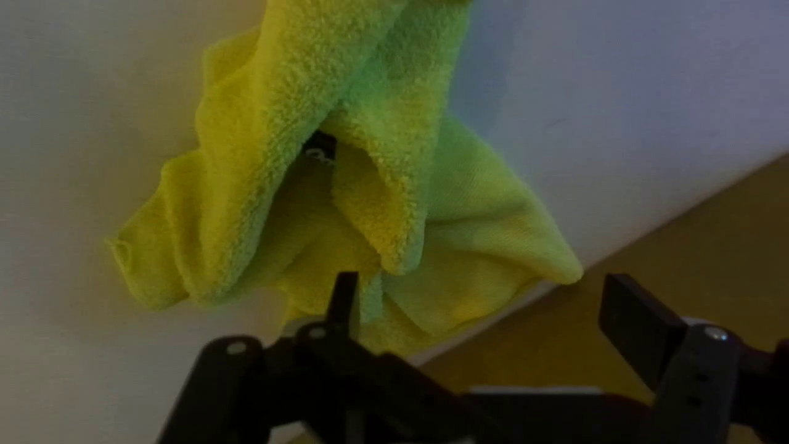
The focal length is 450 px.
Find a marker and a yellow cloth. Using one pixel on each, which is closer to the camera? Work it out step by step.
Marker: pixel (320, 147), depth ≈ 21.5 cm
Yellow cloth: pixel (382, 123), depth ≈ 18.2 cm
Comparison: 18.2 < 21.5
Closer to the camera: yellow cloth
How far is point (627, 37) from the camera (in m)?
0.222
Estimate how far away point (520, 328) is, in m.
0.300
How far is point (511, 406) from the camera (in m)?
0.092
